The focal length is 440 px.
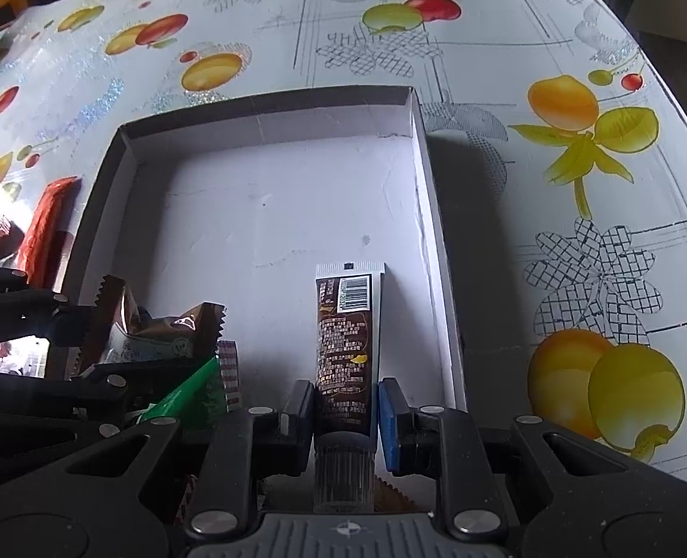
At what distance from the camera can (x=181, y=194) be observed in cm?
27.2

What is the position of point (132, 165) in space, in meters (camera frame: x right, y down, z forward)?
(-0.147, -0.080, 0.279)

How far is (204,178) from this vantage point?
10.86 inches

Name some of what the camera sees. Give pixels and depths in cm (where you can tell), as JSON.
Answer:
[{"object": "brown snack packet", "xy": [160, 335], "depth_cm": 17.5}, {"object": "shallow grey cardboard box", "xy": [267, 105], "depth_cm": 26.2}, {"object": "red stick snack", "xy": [46, 227], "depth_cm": 27.4}, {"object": "dark brown tube", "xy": [345, 341], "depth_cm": 16.1}, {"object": "green packet", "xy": [193, 394]}]

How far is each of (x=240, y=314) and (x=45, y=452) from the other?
140mm

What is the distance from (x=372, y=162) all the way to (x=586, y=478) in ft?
0.765

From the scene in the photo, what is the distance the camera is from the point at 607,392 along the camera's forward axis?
18.8 cm

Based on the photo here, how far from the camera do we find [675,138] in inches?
8.77

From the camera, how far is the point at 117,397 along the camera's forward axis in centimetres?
13.8

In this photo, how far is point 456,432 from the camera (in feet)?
0.276

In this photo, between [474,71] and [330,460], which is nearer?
[330,460]

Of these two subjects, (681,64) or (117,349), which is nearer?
(117,349)

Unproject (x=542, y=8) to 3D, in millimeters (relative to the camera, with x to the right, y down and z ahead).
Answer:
(188, -258, 335)

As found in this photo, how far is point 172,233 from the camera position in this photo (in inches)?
10.23

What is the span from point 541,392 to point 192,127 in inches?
10.24

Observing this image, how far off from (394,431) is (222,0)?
19.19 inches

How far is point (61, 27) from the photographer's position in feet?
1.575

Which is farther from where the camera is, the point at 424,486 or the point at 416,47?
the point at 416,47
